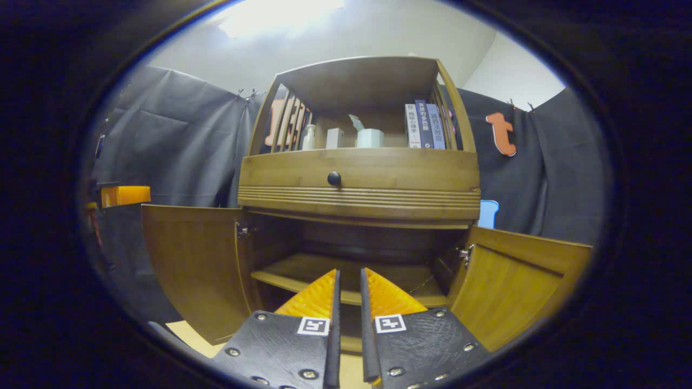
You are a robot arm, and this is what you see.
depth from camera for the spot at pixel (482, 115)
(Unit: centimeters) 67.2 cm
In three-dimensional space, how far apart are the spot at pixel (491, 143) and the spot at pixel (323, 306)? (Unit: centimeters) 104.1 cm
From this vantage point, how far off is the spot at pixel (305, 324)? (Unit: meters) 0.061 m
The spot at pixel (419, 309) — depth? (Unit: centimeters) 7.5 cm
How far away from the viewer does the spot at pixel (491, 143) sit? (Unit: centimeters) 64.3 cm
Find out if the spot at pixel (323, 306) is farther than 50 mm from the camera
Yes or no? Yes
